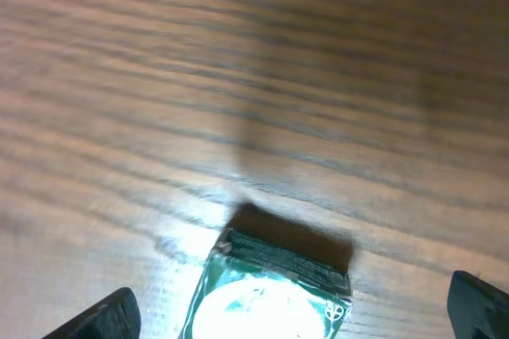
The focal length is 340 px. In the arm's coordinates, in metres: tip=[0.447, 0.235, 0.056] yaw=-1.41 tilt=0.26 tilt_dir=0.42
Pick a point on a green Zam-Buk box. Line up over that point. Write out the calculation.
Green Zam-Buk box: pixel (271, 305)
Going straight down, the gripper lands at: (293, 237)
Gap right in the image ~ -0.007 m
Gap up in the image ~ -0.020 m
Image right, in the arm's axes = (cos(yaw), sin(yaw)) = (cos(-1.41), sin(-1.41)) = (0.160, -0.987)
Image up, in the arm's axes = (-sin(yaw), cos(yaw)) = (0.987, 0.160)
Move = gap right * image right + gap up * image up = -0.007 * (0.160, -0.987) + (-0.020) * (0.987, 0.160) = (-0.021, 0.004) m
Target = tip + move = (0.447, 0.235) + (-0.021, 0.004) = (0.426, 0.239) m
Distance to move = sqrt((-0.021)**2 + 0.004**2) = 0.021 m
Already lined up (within 0.02 m)? 0.021 >= 0.02, so no
